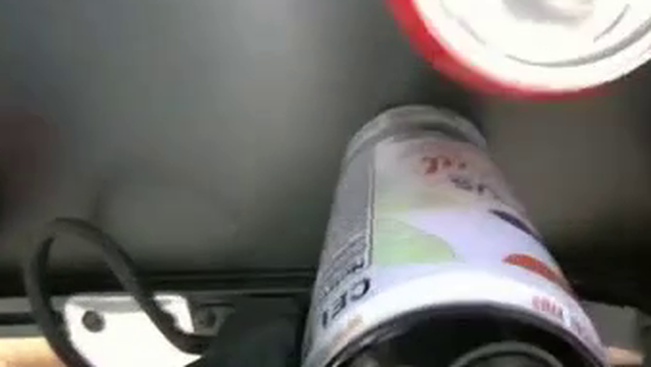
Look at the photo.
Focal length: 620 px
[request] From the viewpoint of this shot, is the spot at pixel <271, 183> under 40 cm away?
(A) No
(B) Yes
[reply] (B)
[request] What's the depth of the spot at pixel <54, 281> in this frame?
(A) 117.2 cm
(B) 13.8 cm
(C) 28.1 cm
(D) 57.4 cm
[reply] (C)
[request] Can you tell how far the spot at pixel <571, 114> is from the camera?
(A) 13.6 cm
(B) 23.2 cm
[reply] (B)
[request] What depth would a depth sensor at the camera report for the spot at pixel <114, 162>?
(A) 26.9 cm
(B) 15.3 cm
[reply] (A)
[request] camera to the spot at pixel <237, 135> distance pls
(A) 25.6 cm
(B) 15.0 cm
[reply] (A)
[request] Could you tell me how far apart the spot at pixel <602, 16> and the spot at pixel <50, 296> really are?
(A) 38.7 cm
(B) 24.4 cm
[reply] (B)
